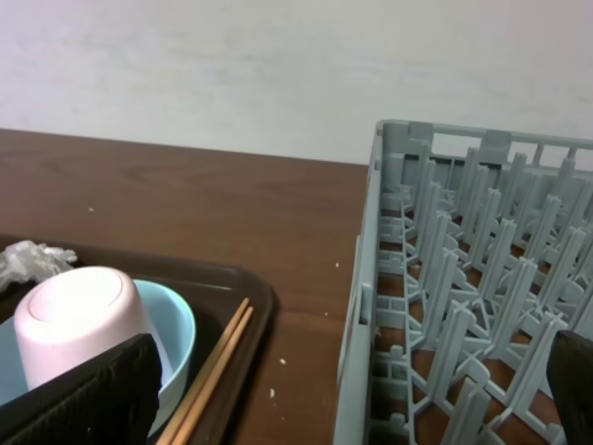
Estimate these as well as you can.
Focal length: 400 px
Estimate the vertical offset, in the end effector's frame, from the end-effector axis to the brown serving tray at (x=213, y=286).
The gripper should go 13.2cm down.
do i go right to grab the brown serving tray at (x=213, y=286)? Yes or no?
no
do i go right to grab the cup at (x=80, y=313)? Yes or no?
no
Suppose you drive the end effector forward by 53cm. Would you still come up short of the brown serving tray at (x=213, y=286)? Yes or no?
no
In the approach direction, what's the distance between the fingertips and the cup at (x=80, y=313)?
Roughly 9.4cm ahead of the tips.
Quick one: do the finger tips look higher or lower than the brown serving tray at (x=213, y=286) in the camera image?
The finger tips are lower in the camera image.
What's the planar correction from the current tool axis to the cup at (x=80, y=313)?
Shift 13.7cm left and 5.8cm down.
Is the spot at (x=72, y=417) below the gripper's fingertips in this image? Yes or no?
Yes.
